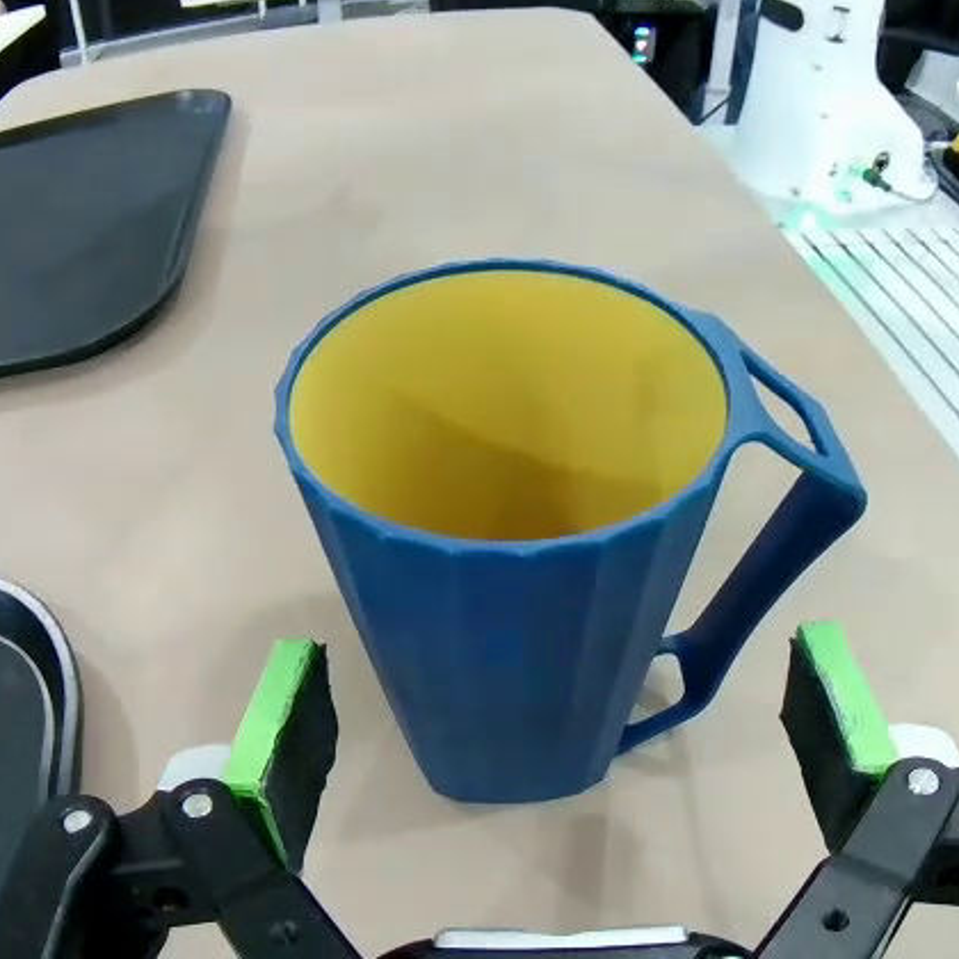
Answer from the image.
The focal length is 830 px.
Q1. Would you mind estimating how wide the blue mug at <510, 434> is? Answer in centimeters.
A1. 9.4

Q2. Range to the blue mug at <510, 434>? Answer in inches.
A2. 7.4

